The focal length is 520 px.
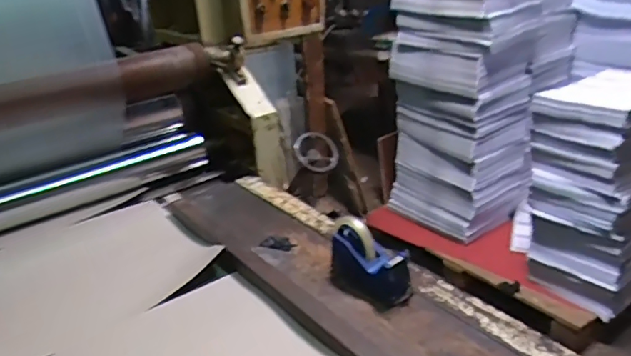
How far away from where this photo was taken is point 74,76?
3.949 feet

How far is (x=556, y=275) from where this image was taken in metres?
1.93

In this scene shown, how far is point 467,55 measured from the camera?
1.99m

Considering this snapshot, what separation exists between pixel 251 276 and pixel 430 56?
1476 millimetres

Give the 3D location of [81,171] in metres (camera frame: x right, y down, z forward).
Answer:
(-0.640, -0.019, 1.428)

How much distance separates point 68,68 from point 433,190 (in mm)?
1663

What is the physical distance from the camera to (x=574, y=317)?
1877mm

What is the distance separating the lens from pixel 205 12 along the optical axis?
1.49m

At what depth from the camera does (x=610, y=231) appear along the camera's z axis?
5.637 ft

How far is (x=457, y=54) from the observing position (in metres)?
2.02

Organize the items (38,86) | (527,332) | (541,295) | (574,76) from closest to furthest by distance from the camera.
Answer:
(527,332), (38,86), (541,295), (574,76)

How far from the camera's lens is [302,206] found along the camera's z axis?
1.25 meters

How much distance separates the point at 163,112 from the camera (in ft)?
4.99

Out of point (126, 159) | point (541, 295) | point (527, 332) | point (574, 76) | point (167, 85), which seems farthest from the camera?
point (574, 76)

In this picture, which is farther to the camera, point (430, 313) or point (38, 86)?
point (38, 86)

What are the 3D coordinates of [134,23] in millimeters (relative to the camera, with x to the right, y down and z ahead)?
(-580, -493, 1678)

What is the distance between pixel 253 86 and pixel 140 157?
374 millimetres

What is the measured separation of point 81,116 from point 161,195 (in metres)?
0.28

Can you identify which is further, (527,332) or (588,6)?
(588,6)

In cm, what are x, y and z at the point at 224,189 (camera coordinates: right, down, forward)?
(-24.7, 3.2, 142.2)

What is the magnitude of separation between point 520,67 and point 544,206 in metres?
0.62

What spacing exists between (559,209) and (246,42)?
121.4 cm

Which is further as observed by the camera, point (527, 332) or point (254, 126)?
point (254, 126)
